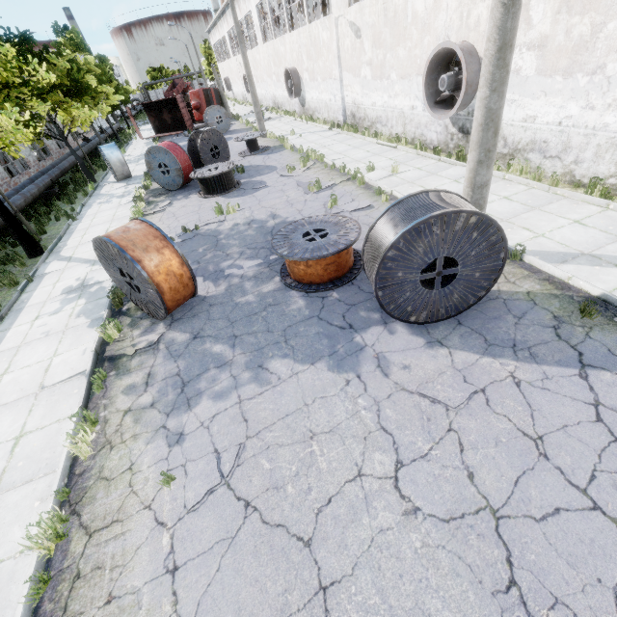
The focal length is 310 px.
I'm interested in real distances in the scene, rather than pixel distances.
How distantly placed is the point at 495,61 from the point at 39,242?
16361 mm

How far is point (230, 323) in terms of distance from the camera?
258 inches

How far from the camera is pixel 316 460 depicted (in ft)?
13.3

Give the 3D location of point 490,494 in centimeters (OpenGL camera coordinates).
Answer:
(202, -206, -342)

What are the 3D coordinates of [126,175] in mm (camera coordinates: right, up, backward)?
(-11211, 8177, -19031)

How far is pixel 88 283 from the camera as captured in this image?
9.06 metres

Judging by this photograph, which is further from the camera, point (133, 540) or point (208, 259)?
point (208, 259)

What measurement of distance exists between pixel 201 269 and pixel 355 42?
15.0m

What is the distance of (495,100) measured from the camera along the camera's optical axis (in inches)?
199

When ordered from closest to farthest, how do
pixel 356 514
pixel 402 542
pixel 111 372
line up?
pixel 402 542, pixel 356 514, pixel 111 372

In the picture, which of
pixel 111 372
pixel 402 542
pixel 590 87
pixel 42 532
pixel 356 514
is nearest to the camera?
pixel 402 542

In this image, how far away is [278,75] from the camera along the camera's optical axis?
27906mm

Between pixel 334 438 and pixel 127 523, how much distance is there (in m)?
2.79

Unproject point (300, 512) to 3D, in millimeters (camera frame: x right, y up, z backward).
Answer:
(-96, -2391, -3617)

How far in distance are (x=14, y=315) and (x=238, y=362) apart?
24.4 feet

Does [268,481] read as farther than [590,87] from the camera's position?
No

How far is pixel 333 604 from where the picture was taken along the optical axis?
297 cm

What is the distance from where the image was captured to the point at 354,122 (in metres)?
18.3

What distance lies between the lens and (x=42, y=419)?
542 cm

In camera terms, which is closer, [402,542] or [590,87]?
[402,542]

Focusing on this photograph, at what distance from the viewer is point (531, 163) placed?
9.34 metres

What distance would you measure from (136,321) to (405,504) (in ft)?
21.7

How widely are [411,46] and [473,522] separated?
613 inches
